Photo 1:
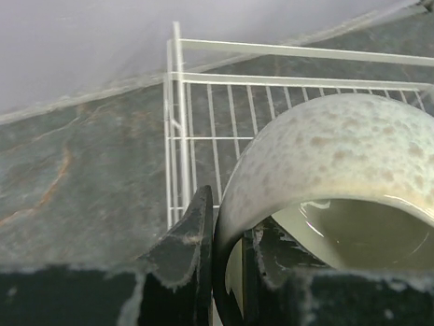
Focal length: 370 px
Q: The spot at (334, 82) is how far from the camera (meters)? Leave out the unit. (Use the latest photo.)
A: 0.55
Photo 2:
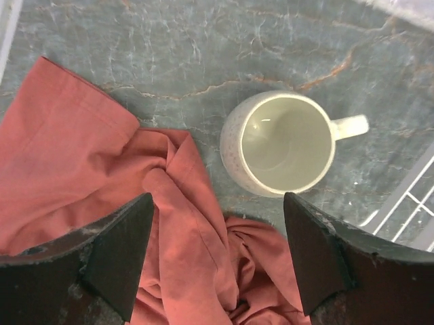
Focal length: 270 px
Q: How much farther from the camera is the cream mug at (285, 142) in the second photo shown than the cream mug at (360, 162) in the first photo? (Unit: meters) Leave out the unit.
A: 0.20
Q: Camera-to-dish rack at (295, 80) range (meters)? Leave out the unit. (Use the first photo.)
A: 0.53
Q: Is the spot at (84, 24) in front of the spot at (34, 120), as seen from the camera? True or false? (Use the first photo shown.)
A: True
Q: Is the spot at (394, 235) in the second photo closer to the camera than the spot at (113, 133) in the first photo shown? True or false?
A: True
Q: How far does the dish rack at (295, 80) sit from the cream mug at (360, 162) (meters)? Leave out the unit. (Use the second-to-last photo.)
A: 0.46
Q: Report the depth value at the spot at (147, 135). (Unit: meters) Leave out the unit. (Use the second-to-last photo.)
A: 0.46
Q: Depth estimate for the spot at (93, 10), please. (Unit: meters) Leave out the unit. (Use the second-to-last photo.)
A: 0.36
